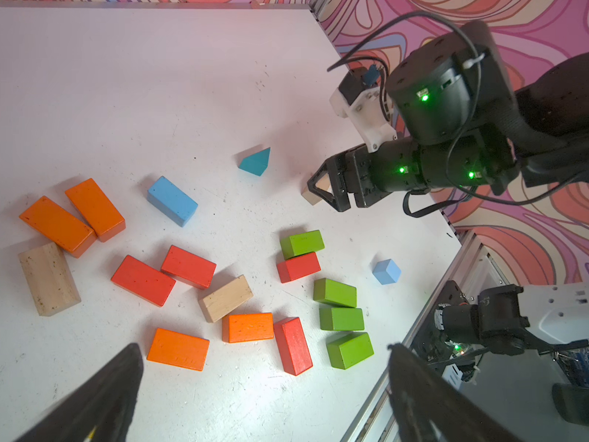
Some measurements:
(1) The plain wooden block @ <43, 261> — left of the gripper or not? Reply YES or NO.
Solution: YES.
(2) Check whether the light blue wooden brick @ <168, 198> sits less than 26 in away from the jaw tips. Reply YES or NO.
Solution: YES.
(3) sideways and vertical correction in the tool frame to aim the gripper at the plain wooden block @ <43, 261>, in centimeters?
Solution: To line the gripper up with the plain wooden block @ <43, 261> in its own frame, it should move 21.0 cm to the left and 5.5 cm down.
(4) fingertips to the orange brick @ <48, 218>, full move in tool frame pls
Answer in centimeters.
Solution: The TCP reaches the orange brick @ <48, 218> after a tool-frame translation of 21.7 cm to the left, 2.6 cm down and 16.0 cm forward.
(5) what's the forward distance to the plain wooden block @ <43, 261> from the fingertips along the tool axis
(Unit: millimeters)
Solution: It's 131 mm.
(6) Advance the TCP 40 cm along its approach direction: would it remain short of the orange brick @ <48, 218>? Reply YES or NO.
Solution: NO.
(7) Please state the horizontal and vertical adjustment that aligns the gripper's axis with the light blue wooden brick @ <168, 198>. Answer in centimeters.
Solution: The gripper should go 11.9 cm to the left and 3.5 cm down.
